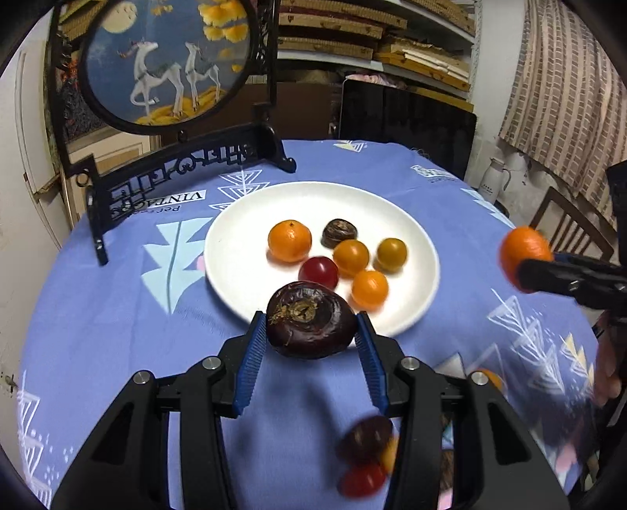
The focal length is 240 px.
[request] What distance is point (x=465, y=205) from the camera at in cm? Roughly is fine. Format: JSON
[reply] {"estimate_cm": 42}
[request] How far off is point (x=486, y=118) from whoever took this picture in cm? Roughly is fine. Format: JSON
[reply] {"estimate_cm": 109}
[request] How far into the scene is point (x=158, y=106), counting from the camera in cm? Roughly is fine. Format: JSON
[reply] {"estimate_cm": 26}
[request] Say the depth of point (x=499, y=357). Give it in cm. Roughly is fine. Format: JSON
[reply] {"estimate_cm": 19}
